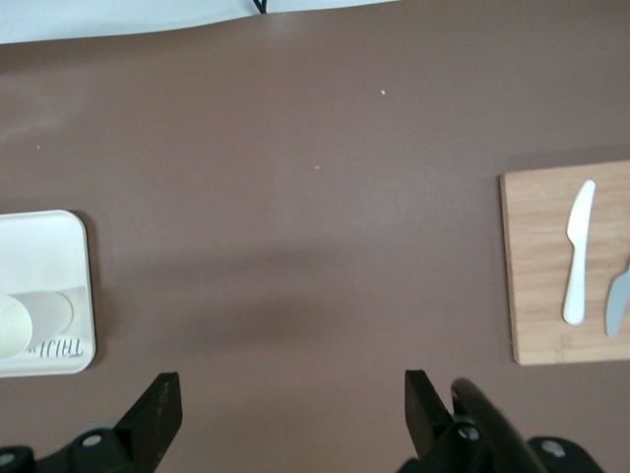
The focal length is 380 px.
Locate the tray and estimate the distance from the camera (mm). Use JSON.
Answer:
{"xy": [49, 236], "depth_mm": 513}

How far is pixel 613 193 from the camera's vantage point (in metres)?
0.453

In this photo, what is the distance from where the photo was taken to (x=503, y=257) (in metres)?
0.477

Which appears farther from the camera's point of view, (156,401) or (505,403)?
(505,403)

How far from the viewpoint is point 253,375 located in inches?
19.82

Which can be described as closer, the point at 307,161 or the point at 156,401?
the point at 156,401

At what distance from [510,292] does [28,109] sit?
2.239ft

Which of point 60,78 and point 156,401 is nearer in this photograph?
point 156,401

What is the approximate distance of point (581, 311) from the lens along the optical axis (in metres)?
0.458

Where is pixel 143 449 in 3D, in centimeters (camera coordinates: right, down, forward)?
(-5.4, 6.6, 11.8)

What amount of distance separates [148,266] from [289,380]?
9.56 inches

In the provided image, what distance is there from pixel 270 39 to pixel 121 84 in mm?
208

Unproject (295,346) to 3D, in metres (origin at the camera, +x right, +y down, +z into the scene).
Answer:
(-0.028, 0.142, 0.498)

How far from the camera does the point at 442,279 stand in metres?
0.483

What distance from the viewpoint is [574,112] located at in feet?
1.528

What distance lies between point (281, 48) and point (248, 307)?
0.339m

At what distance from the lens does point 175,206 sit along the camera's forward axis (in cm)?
50.5

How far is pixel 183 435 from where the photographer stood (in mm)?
513
